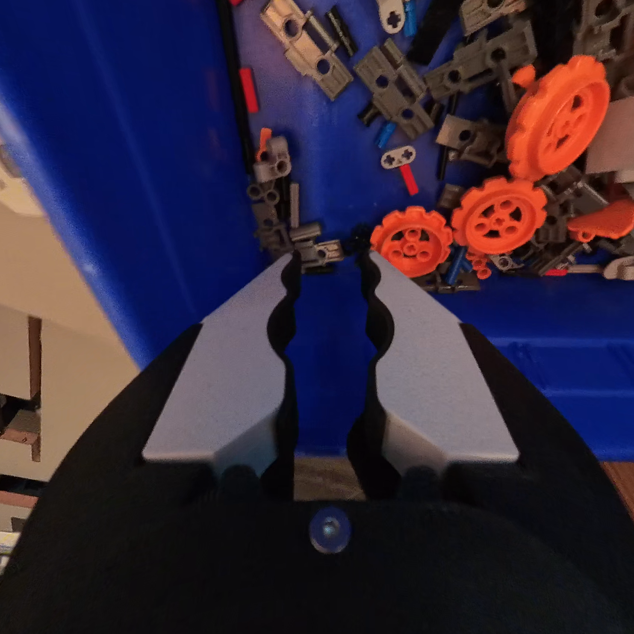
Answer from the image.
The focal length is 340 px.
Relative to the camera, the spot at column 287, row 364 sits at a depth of 3 in.
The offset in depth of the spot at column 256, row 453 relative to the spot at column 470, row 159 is -3 in.
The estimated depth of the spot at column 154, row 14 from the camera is 3 in.
